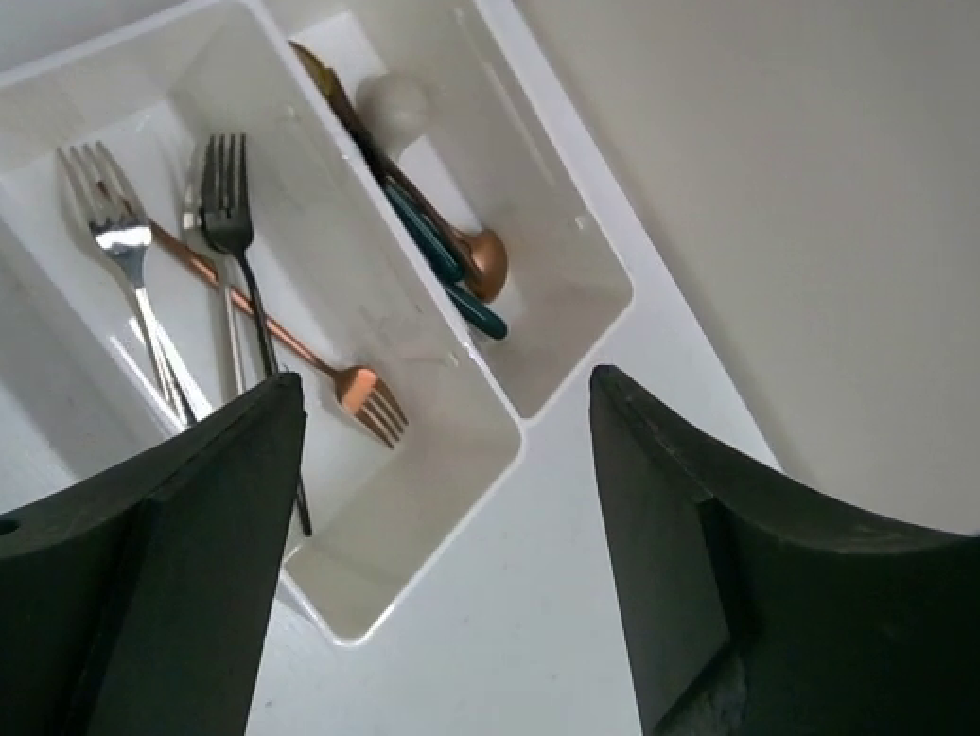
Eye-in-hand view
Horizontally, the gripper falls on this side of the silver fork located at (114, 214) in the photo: right
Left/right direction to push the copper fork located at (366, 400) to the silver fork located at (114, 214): left.
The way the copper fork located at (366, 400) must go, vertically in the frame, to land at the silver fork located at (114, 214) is up.
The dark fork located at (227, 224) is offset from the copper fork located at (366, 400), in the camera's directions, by 6.6 cm to the left, 9.6 cm up and 3.7 cm back.
